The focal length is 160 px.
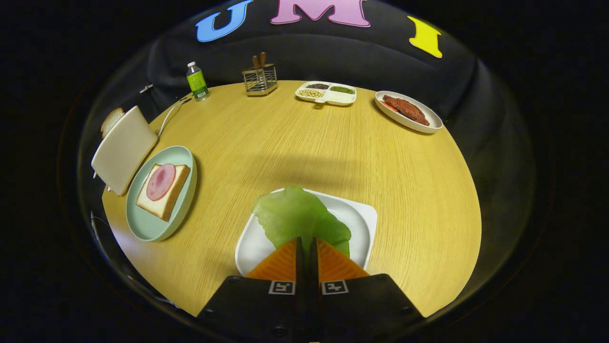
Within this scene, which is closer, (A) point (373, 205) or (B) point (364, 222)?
(B) point (364, 222)

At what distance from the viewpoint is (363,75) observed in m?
0.434

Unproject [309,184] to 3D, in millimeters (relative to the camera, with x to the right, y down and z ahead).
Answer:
(1, 10, 219)

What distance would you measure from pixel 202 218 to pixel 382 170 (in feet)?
0.960

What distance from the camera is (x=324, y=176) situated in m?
0.225

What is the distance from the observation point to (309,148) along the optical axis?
0.263m

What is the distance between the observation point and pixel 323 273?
0.083 m

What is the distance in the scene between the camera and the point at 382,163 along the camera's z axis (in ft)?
0.779

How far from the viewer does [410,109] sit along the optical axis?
30.2 centimetres

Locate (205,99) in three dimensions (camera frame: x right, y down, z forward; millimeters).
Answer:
(-411, -356, 439)

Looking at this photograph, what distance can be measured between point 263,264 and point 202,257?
142 millimetres

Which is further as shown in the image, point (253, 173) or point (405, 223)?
point (253, 173)

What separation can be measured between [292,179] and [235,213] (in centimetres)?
9.9

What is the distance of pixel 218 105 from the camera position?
0.392 m

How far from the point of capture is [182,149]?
0.734ft

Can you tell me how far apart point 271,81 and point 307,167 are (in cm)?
38.2

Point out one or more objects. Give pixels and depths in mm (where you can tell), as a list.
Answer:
- round pink ham slice (161, 181)
- wire utensil holder (260, 79)
- round wooden table (285, 143): 273 mm
- pale green lettuce leaf (297, 216)
- cream toaster (123, 148)
- mint green plate (147, 223)

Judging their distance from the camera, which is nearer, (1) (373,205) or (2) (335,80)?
(1) (373,205)
